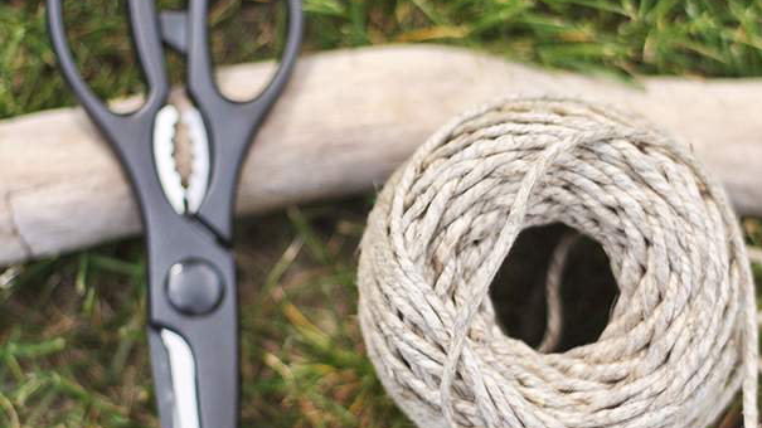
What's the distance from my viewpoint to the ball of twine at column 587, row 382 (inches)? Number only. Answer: 13.5
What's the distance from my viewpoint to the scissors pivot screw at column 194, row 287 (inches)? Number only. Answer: 14.9
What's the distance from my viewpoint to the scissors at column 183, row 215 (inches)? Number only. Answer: 15.2
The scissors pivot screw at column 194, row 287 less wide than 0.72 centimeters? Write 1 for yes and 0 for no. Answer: 0
